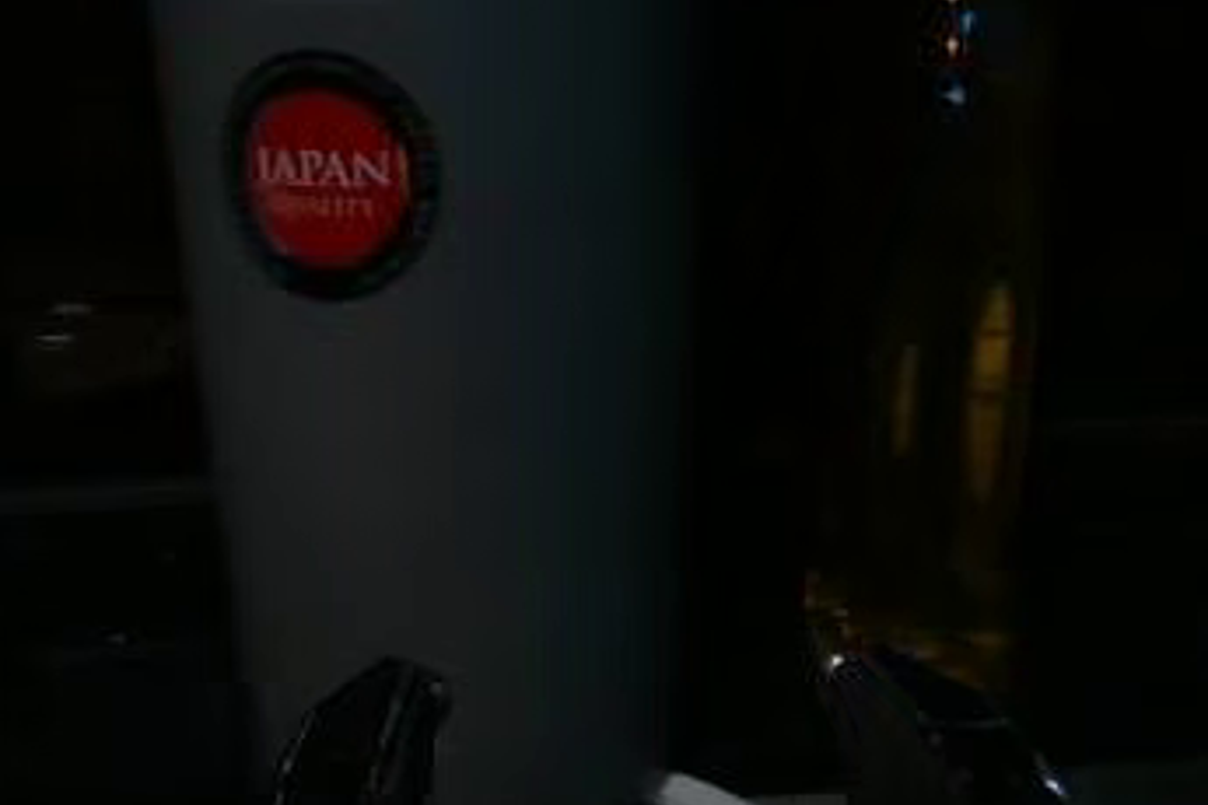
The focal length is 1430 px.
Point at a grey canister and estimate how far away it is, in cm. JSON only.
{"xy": [404, 232], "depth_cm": 28.0}
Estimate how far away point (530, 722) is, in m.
0.33
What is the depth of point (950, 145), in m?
0.35
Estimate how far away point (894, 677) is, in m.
0.10
